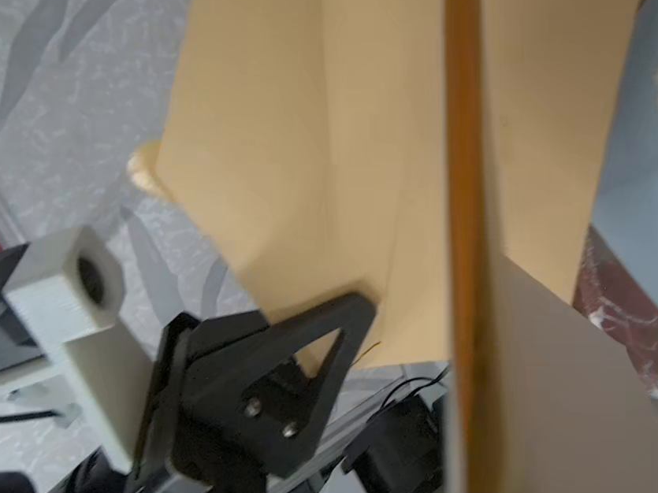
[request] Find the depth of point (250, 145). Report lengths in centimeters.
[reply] The camera is 19.1 centimetres from point (250, 145).
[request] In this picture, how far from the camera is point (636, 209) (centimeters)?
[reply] 24.0 centimetres or so.
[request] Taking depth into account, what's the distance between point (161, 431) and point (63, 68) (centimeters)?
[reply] About 45.0 centimetres apart.
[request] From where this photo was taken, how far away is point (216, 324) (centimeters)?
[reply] Point (216, 324) sits about 25.7 centimetres away.
